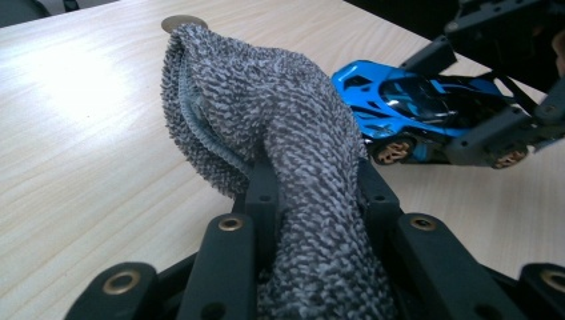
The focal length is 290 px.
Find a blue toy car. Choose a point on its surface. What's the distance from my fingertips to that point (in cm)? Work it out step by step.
Where the fingertips would meet: at (307, 179), depth ≈ 11.4 cm
Blue toy car: at (419, 112), depth ≈ 16.1 cm
Forward = object depth − fingertip depth = 16.1 − 11.4 = 4.7 cm
Right of the fingertips ≈ 6.7 cm
Down from the fingertips ≈ -3.4 cm
Straight-line distance = √(forward² + right² + down²) = √(4.7² + 6.7² + (-3.4)²) = 8.9 cm
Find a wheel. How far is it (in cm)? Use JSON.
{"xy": [393, 151], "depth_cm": 15.5}
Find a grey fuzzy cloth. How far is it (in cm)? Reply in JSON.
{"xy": [223, 103], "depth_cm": 9.5}
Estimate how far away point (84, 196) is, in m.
0.17
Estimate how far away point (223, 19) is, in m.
0.34
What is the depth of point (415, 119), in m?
0.16
